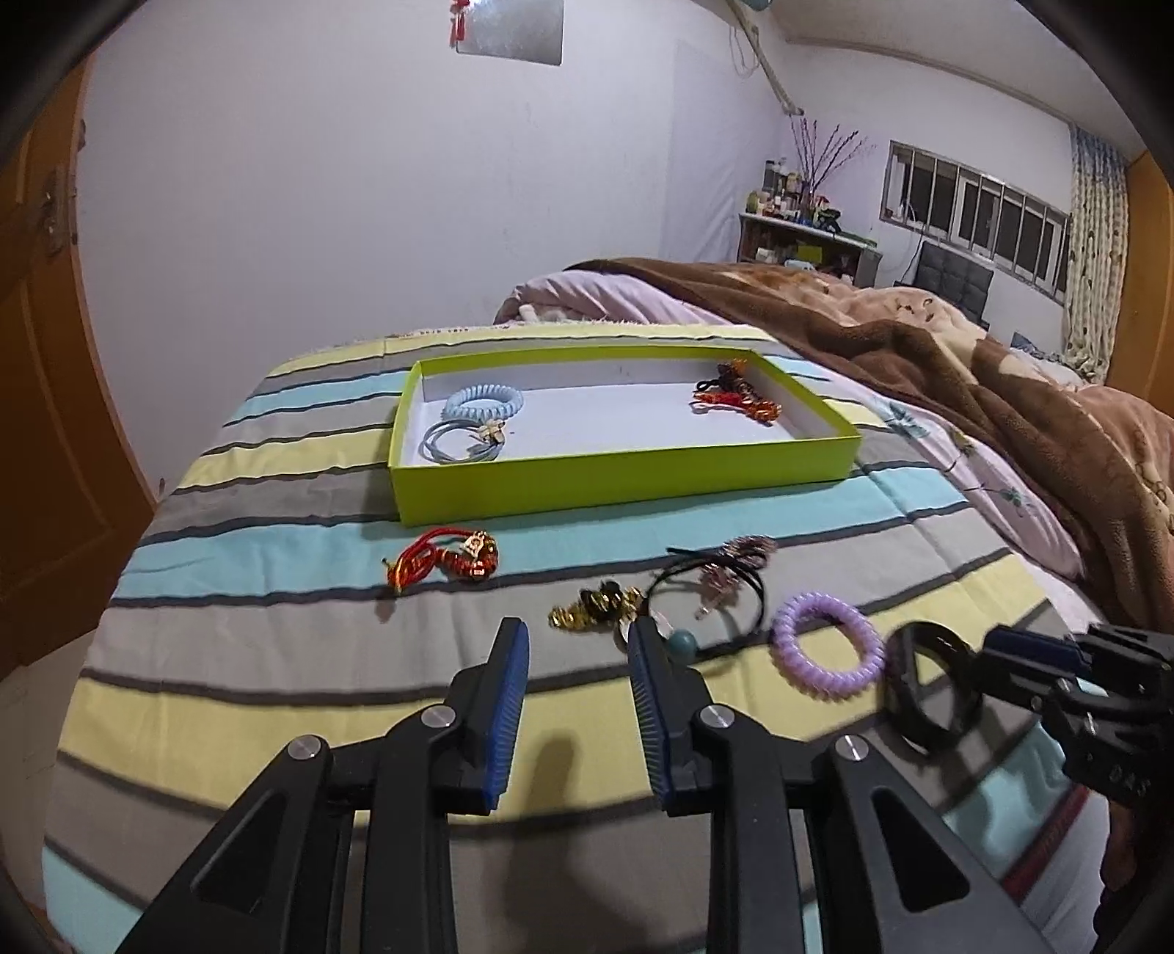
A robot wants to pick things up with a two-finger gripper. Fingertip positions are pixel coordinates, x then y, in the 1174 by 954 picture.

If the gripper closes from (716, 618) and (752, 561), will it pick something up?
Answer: Yes

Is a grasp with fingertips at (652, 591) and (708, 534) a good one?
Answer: Yes

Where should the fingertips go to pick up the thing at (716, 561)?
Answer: [[693, 602], [743, 554]]

